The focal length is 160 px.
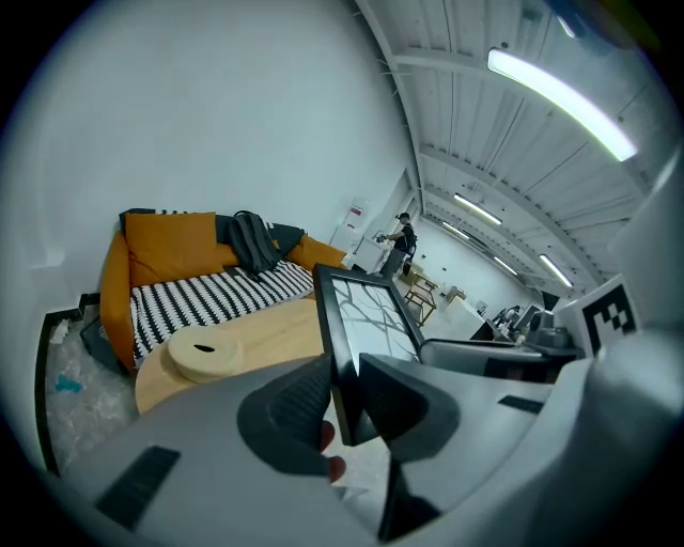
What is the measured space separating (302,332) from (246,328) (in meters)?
0.25

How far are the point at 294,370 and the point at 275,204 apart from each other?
56.90 inches

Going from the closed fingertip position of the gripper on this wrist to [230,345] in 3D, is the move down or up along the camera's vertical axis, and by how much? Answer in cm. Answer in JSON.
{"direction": "down", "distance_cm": 16.3}

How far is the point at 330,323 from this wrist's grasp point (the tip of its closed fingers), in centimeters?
2.4

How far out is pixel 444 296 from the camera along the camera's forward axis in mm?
4748

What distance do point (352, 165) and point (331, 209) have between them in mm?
589

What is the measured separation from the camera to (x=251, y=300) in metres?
0.82

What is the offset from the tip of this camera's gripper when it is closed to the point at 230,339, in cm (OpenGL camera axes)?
(-35.0, -15.0, -31.2)

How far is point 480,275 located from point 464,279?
563mm

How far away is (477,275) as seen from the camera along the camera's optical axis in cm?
426.5

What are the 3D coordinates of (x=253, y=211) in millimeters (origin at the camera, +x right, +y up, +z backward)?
(-688, 496, -1137)

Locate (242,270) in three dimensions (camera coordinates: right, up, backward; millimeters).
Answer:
(-663, 19, -984)

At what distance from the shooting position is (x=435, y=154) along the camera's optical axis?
2194mm

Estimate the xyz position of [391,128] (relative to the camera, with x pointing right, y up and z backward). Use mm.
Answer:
(701, 2011, -1730)

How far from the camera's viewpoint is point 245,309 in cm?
75.1

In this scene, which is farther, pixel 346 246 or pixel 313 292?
pixel 346 246

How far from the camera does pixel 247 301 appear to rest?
79.7 cm

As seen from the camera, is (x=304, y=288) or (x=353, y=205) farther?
(x=353, y=205)

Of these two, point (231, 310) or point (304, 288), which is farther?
point (304, 288)

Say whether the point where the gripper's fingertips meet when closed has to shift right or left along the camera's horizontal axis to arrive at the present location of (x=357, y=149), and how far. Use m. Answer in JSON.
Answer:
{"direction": "right", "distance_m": 0.181}

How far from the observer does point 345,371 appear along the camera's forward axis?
103mm

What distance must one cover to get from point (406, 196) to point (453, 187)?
1.23 meters

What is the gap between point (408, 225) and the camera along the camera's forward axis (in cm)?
264.3

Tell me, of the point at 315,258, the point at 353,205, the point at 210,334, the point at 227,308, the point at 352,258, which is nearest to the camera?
the point at 210,334

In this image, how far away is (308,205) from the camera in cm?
155.6

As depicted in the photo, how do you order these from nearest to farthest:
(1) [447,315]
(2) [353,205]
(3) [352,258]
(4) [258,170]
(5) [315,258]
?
(4) [258,170] → (5) [315,258] → (2) [353,205] → (3) [352,258] → (1) [447,315]

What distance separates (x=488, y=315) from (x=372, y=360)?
19.068ft
